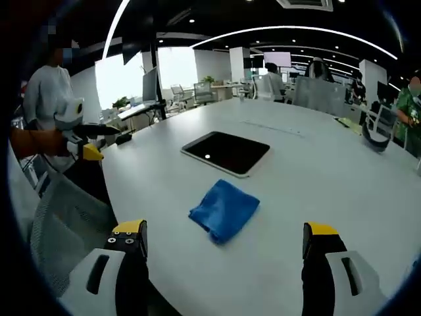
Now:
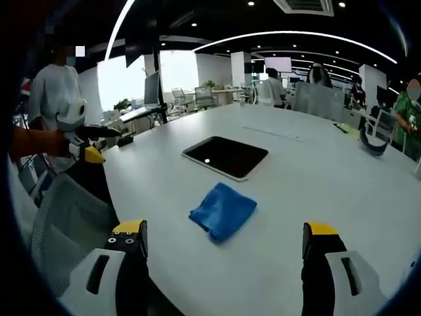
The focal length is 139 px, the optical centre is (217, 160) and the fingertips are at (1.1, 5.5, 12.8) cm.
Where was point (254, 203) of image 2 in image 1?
[256, 201]
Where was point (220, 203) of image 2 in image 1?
[221, 201]
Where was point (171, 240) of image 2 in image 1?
[171, 240]
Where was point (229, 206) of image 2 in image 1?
[230, 205]
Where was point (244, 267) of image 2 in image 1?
[246, 269]
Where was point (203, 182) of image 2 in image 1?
[203, 179]
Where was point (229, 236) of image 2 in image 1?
[231, 236]
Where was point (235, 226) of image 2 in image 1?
[238, 226]
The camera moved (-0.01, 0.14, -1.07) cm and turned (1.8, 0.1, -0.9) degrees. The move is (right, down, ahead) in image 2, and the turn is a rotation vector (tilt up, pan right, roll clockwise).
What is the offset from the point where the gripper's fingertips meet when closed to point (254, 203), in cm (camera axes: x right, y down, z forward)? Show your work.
In image 1: (256, 201)
Lens distortion: small
Corrected for the turn = (256, 201) rotated by (-1.8, -0.1, 0.9) degrees = (255, 206)
Disparity in y = 206 − 203 = 3 px, too small to triangulate
Depth ≈ 23.2 cm
Right of the camera ≈ 6.6 cm
Down from the camera ≈ 7.5 cm
From the fingertips = (right, down, depth) − fingertips = (6.6, 7.5, 23.2) − (1.1, 5.5, 12.8) = (5.5, 2.0, 10.4) cm
Between the fingers? no
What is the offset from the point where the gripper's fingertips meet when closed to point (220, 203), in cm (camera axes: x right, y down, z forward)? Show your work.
In image 1: (221, 201)
Lens distortion: small
Corrected for the turn = (221, 201) rotated by (-1.8, -0.1, 0.9) degrees = (220, 206)
Disparity in y = 206 − 203 = 3 px, too small to triangulate
Depth ≈ 23.4 cm
Right of the camera ≈ 0.6 cm
Down from the camera ≈ 7.4 cm
From the fingertips = (right, down, depth) − fingertips = (0.6, 7.4, 23.4) − (1.1, 5.5, 12.8) = (-0.5, 1.9, 10.6) cm
Between the fingers? no
